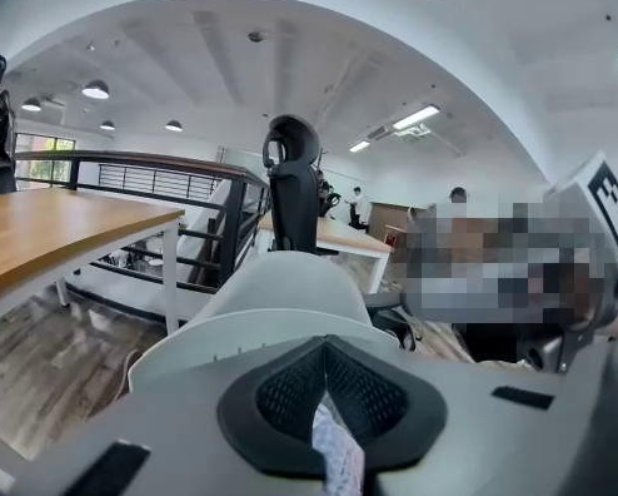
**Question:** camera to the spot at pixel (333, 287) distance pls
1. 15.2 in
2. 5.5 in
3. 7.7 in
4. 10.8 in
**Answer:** 1. 15.2 in

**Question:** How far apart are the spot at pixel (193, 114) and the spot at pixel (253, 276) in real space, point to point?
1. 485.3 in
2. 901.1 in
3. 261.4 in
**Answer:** 3. 261.4 in

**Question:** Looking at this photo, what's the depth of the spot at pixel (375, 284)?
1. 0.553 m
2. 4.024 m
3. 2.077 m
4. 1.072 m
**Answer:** 4. 1.072 m

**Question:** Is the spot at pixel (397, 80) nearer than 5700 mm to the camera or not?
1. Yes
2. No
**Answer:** 1. Yes

